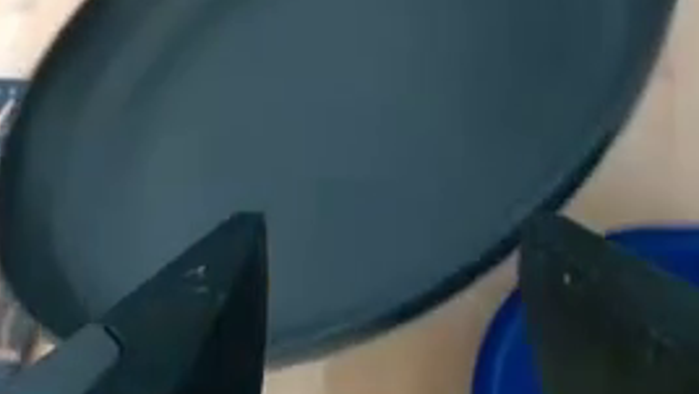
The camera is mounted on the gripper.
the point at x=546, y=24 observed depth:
10.0in
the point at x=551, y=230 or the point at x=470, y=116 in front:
The point at x=551, y=230
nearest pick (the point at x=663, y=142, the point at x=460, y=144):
The point at x=460, y=144
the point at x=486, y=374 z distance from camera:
12.7in
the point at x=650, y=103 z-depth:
14.8in
